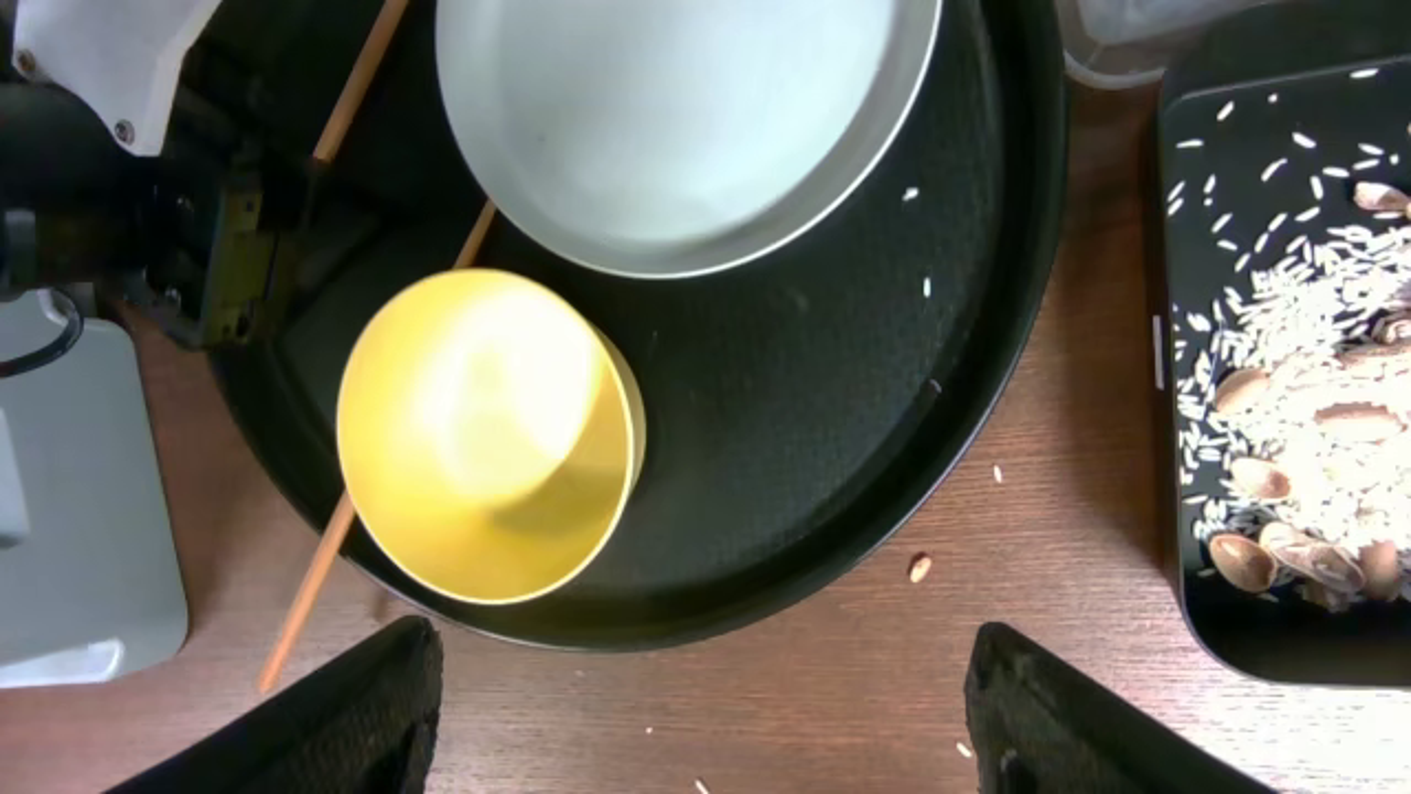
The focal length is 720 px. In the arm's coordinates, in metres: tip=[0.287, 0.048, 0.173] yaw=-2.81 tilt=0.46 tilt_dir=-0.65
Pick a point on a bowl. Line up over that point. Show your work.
Bowl: at (492, 426)
Going straight down, the gripper lands at: (830, 465)
Error right in the image ≈ -0.140 m
Error up in the image ≈ 0.010 m
Image right, in the arm's axes = (cos(yaw), sin(yaw)) = (cos(-2.81), sin(-2.81)) = (-0.946, -0.326)
Image up, in the arm's axes = (-sin(yaw), cos(yaw)) = (0.326, -0.946)
Move = error right × image right + error up × image up = -0.140 × (-0.946, -0.326) + 0.010 × (0.326, -0.946) = (0.136, 0.036) m
Target = tip + move = (0.287, 0.048) + (0.136, 0.036) = (0.423, 0.084) m
Length of the move = √(0.136² + 0.036²) = 0.141 m
Lined up already (within 0.02 m)? 0.141 ≥ 0.02, so no
